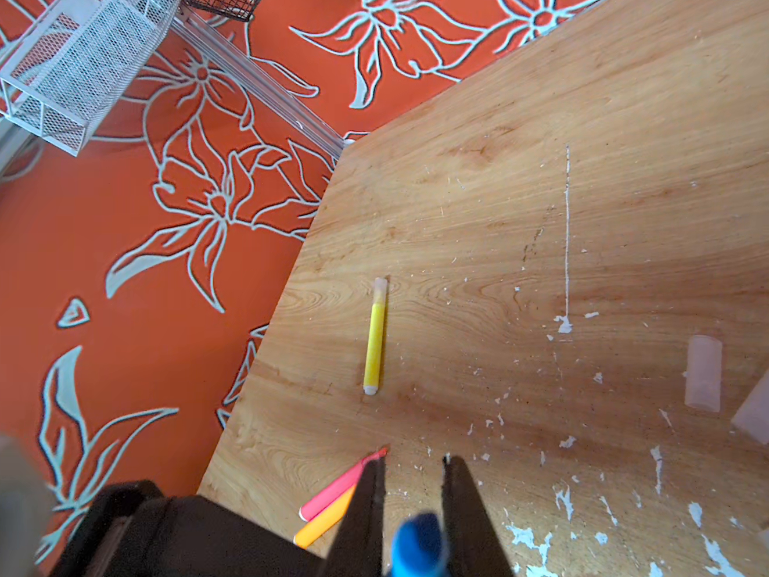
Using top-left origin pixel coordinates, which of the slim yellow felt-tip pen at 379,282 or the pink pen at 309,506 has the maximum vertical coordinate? the pink pen
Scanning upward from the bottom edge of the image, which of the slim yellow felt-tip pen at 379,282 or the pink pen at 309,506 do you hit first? the pink pen
